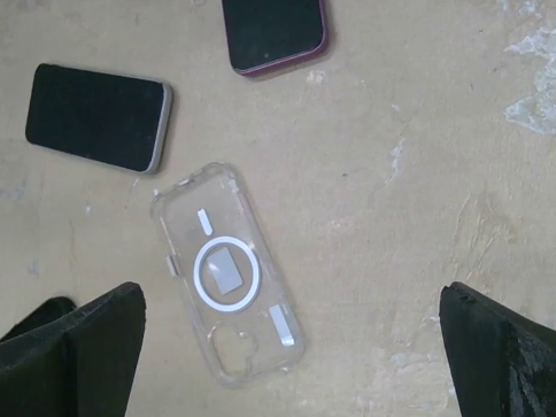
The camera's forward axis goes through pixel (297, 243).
Describe the phone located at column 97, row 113's position with the gripper's fingertips as the reference point: three values x, y, z in inches, camera axes x right, y down, z forward.
-6.2, -4.7, 9.7
